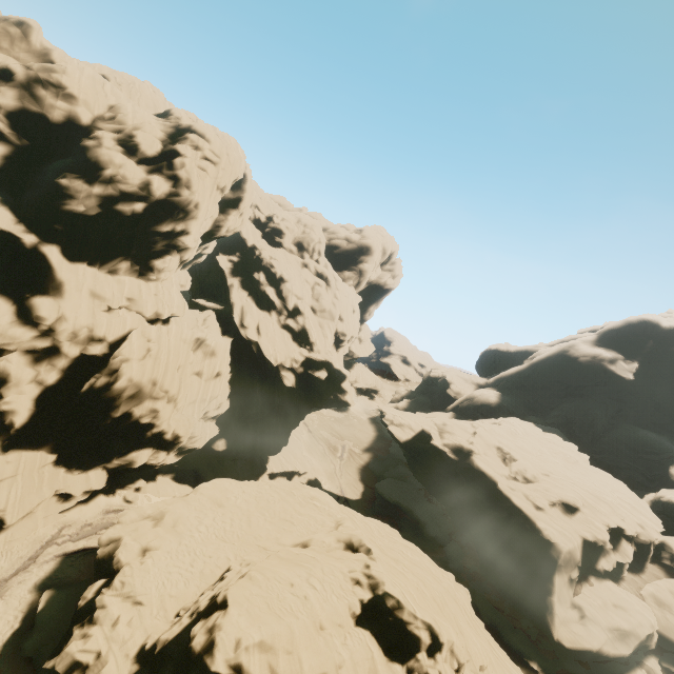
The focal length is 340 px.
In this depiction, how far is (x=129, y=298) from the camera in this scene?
31.2 metres

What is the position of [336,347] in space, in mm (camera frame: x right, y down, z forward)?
(-95, 1802, 60688)

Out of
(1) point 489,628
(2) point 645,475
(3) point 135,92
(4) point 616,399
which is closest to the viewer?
(1) point 489,628

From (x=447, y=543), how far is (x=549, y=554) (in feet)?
48.2

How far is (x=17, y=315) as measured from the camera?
85.3ft

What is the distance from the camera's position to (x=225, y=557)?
21031 millimetres

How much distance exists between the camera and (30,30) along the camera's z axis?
32.2 m

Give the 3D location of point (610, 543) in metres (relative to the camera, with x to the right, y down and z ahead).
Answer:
(31.04, 23.51, 38.28)

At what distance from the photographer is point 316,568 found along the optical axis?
57.4ft

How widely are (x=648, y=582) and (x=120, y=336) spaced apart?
60640 millimetres

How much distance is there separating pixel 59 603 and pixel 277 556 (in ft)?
48.3

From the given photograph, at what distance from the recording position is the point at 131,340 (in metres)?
29.0

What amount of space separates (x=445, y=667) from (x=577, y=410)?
209 feet

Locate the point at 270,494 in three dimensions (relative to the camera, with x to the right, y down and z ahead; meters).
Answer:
(-5.71, 13.43, 28.75)

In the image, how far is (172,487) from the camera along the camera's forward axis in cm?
3953

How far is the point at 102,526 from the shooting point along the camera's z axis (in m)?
29.5

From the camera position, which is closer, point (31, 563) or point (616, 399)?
point (31, 563)

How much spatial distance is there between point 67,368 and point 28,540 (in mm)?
12915

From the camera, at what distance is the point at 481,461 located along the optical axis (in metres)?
45.6

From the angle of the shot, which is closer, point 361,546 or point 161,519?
point 361,546

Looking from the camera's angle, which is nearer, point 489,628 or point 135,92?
point 489,628

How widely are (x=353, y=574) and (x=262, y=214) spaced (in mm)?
60858

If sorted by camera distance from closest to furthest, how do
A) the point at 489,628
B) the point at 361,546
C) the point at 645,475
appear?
the point at 361,546, the point at 489,628, the point at 645,475
